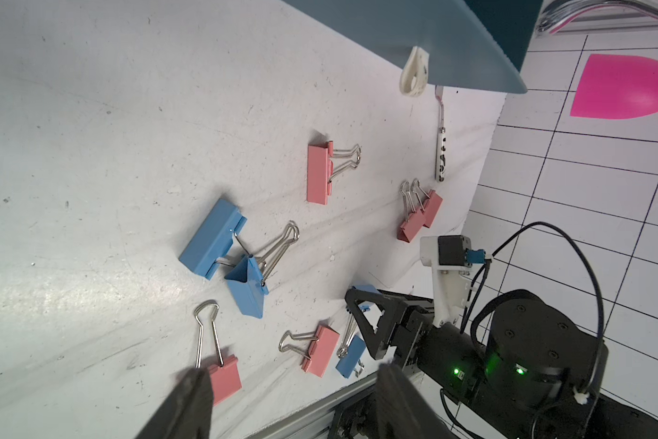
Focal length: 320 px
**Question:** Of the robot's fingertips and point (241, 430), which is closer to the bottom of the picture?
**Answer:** Point (241, 430).

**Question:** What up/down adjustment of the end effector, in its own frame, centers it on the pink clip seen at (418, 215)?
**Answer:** Down: 14.4 cm.

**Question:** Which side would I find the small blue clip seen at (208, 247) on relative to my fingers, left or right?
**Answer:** Left.

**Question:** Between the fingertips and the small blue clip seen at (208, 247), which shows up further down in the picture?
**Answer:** The fingertips.

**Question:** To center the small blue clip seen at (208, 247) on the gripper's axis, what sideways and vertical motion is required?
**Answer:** Left: 5.3 cm, then down: 4.0 cm.

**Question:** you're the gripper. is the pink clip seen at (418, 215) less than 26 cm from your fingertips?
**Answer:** No.

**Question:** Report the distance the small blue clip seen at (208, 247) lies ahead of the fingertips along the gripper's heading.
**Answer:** ~12.1 cm.

